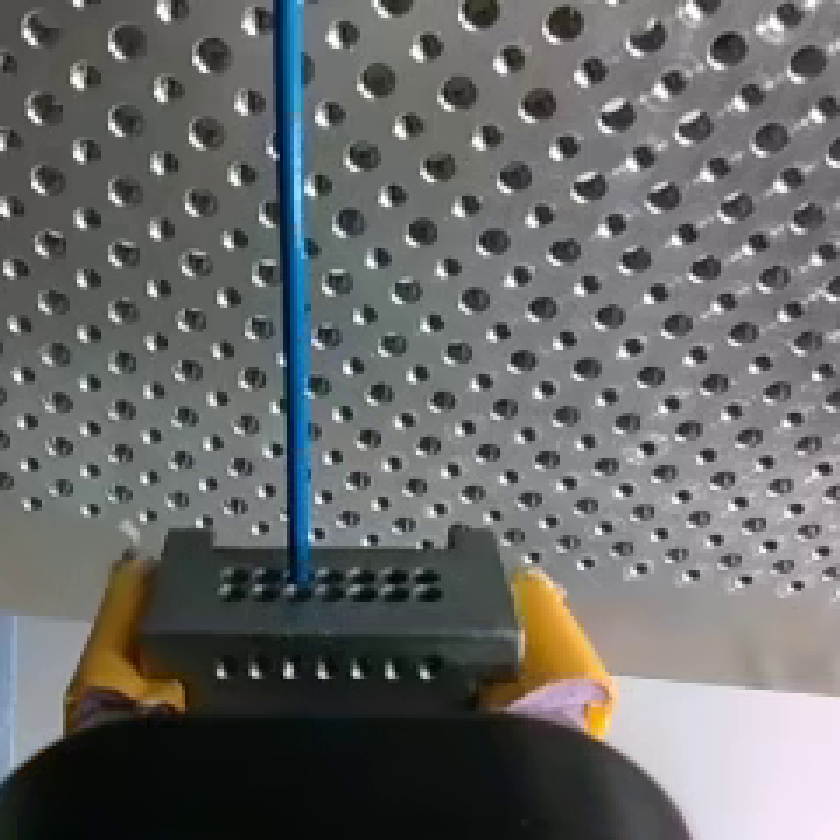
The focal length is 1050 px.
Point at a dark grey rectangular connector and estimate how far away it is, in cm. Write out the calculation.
Position in the image: (379, 638)
Endpoints: (144, 624), (515, 620)
Span in pixels = √((515 − 144)² + (624 − 620)²) = 371 px
True span ≈ 4.1 cm
Depth = focal length × true span ÷ span in pixels = 1050 × 4.1 ÷ 371 = 11.6 cm
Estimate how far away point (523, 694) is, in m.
0.117
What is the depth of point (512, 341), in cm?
31.6
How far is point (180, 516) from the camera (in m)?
0.376
